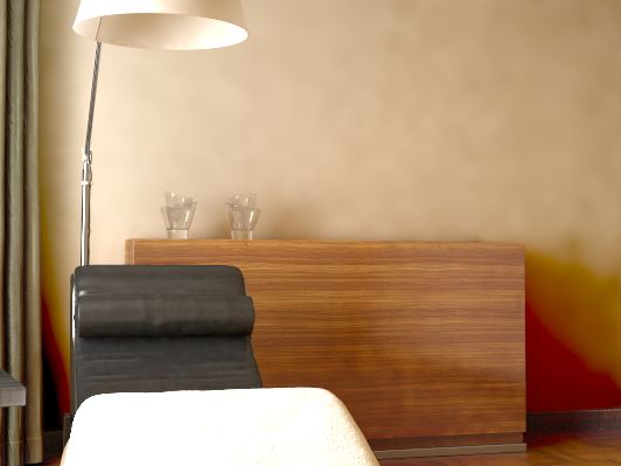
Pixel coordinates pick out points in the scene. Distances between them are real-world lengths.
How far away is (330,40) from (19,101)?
4.74ft

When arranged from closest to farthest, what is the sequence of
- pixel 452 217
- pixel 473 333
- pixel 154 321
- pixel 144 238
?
pixel 154 321 → pixel 144 238 → pixel 473 333 → pixel 452 217

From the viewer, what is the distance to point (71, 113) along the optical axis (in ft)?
14.5

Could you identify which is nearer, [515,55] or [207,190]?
[207,190]

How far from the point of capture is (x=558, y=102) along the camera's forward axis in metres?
5.01

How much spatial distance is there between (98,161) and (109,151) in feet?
0.21

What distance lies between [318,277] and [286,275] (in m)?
0.13

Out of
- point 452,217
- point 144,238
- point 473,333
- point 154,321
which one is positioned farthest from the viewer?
point 452,217

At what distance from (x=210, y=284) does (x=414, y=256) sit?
44.5 inches

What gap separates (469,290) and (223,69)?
146 centimetres

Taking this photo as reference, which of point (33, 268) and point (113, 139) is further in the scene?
point (113, 139)

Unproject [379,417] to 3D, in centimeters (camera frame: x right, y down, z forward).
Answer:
(29, 76, 428)

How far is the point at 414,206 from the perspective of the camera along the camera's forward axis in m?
4.81

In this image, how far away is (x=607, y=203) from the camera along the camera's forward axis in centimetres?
507

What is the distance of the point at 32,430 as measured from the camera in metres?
4.09

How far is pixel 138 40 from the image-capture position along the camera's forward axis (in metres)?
2.87

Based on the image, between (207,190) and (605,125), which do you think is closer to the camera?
(207,190)

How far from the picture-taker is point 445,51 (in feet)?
16.0

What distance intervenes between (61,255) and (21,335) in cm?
47

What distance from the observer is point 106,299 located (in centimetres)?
328

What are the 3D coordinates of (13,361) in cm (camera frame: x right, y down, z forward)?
(-114, 49, 402)

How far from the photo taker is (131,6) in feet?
8.08

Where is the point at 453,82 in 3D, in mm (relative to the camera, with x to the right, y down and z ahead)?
(682, -718, 4869)
